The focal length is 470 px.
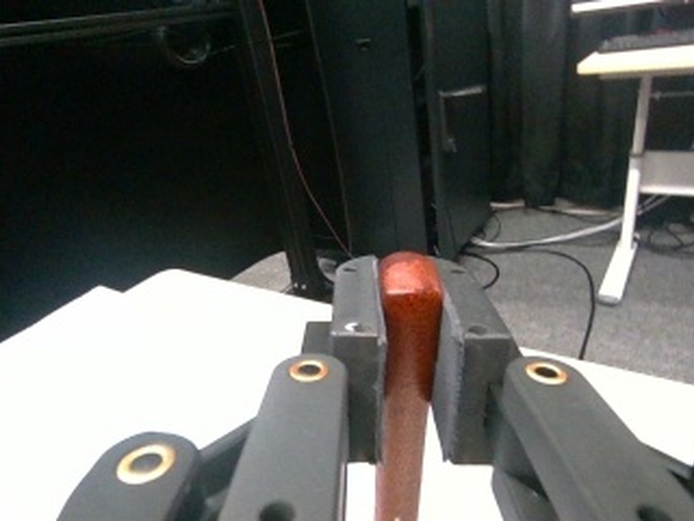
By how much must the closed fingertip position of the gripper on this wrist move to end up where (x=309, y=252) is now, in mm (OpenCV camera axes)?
(-146, -34, 1590)

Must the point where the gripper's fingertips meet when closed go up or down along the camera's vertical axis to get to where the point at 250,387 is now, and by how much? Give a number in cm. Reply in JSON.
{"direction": "down", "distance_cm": 10.1}

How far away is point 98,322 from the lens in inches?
21.29

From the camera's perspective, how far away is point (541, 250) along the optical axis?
6.340ft

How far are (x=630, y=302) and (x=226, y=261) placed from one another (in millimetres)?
1353

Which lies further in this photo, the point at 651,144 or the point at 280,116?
the point at 651,144

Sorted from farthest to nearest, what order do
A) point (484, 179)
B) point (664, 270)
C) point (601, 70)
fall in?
point (484, 179), point (664, 270), point (601, 70)

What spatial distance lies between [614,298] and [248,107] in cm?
134.5

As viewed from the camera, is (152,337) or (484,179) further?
(484,179)

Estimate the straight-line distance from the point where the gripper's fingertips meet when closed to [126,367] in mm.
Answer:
418

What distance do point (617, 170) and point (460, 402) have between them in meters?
2.302

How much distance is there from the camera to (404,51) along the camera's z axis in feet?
4.443

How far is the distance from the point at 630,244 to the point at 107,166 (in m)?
1.772

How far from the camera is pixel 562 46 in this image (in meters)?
1.879

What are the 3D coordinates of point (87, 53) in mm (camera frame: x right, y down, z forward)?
(-610, -488, 1110)

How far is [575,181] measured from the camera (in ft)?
7.015

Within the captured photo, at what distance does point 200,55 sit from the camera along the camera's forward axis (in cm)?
135.1

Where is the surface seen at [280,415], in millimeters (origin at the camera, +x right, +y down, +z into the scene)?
(-8, 20, 60)

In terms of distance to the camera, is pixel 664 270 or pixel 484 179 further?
pixel 484 179

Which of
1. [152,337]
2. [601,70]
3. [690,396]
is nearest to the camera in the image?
[690,396]

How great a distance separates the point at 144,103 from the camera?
4.086 ft

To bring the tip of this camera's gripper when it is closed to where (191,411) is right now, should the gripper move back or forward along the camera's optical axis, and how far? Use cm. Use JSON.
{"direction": "forward", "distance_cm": 27.3}

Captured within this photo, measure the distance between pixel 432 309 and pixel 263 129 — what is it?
1.500 metres

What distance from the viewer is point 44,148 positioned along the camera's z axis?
1.057 m

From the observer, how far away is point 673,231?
1.917 meters

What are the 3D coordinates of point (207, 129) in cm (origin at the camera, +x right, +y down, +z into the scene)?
(-42.0, -39.5, 142.1)

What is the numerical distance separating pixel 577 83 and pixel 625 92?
7.27 inches
